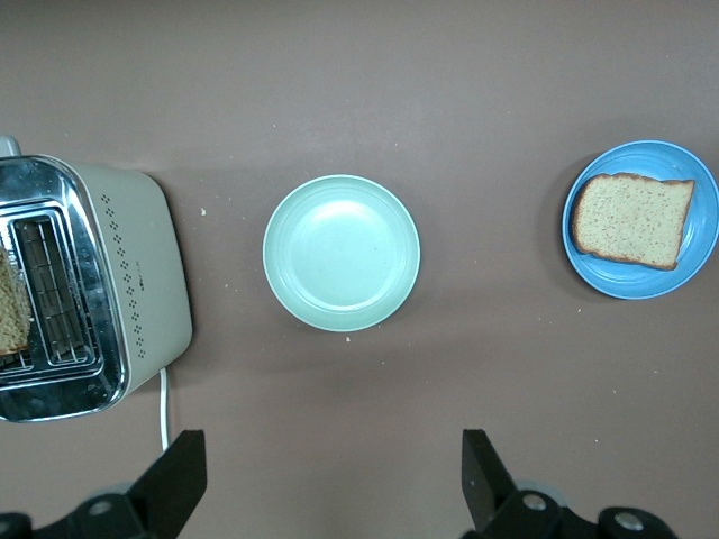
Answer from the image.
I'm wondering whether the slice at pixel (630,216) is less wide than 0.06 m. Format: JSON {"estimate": false}
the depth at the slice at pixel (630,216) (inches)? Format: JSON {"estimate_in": 21.2}
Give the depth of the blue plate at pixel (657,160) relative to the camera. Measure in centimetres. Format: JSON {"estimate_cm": 54.1}
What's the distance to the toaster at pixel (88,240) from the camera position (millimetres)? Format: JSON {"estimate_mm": 391}
